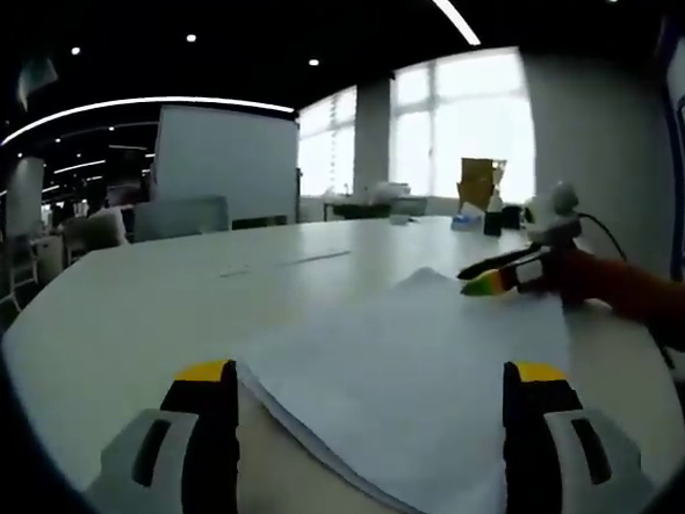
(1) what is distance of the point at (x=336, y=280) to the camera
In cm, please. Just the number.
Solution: 36
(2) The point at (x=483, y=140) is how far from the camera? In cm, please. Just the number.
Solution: 194
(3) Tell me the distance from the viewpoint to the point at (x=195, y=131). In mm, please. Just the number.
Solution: 924
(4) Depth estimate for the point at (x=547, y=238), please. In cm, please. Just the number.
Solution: 22
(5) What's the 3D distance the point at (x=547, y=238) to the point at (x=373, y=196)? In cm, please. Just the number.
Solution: 246
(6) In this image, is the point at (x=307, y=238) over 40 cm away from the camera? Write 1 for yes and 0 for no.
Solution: 1
